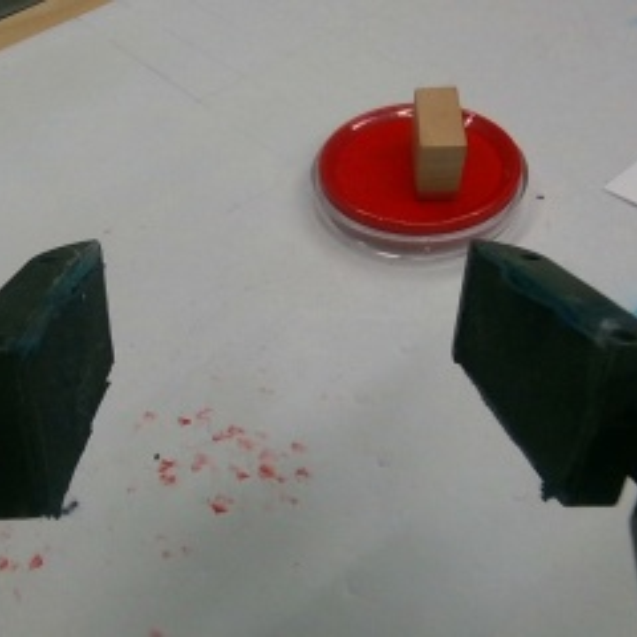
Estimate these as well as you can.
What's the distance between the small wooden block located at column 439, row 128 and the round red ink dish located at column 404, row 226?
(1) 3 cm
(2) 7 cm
(1) 3 cm

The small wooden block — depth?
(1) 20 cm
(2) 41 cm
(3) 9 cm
(1) 20 cm

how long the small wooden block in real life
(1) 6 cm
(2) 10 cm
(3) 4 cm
(3) 4 cm

